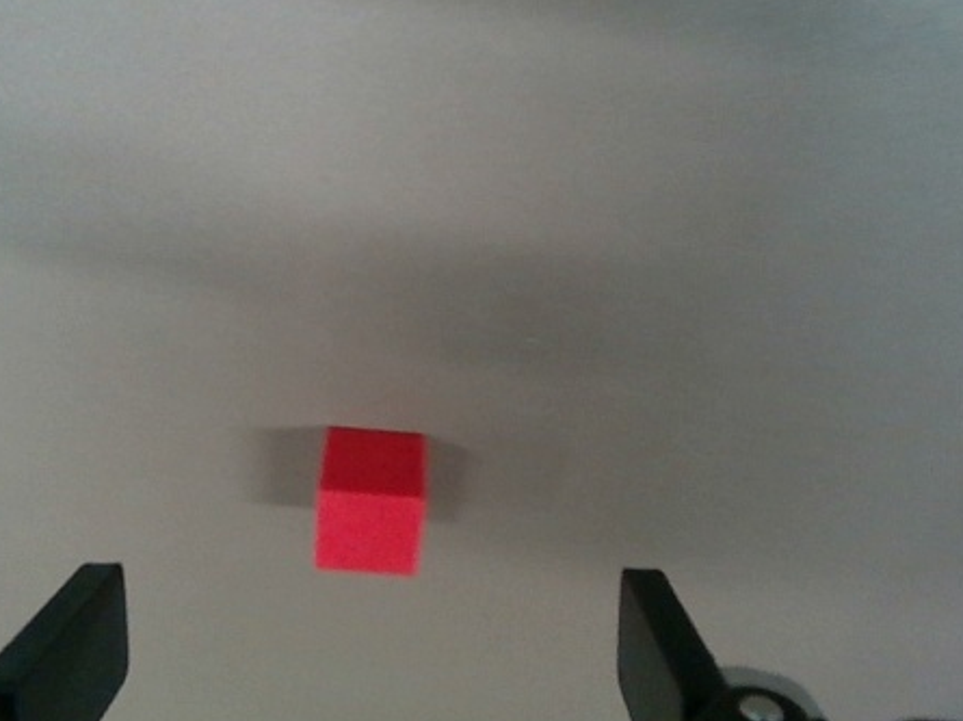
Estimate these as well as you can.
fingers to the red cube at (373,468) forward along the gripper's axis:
106 millimetres
